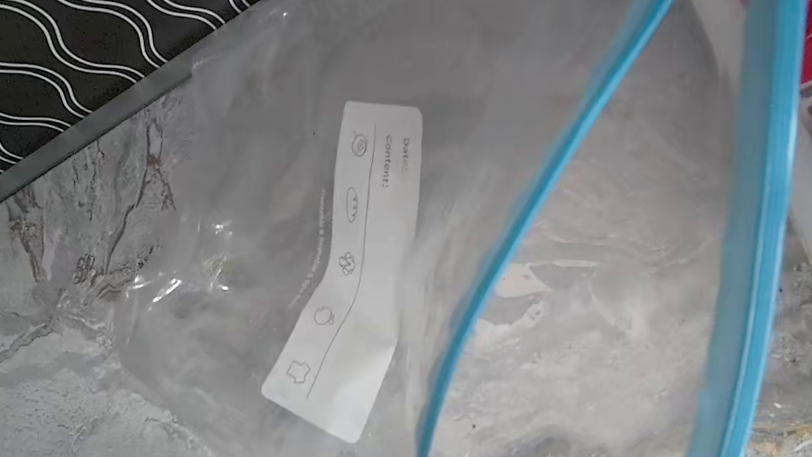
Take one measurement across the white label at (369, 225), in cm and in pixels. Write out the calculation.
Real size: about 19.7 cm
Endpoints: (312, 422), (405, 107)
Size in pixels = sqrt((405 - 312)^2 + (422 - 107)^2) = 328 px
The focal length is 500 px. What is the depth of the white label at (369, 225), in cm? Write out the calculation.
Distance from the camera = focal length * real size / size in pixels = 500 * 19.7 / 328 = 30.0 cm
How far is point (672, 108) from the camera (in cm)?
27.2
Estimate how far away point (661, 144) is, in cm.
27.2
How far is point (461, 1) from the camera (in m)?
0.31
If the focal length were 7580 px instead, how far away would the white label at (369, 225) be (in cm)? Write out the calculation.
Distance from the camera = focal length * real size / size in pixels = 7580 * 19.7 / 328 = 455.3 cm
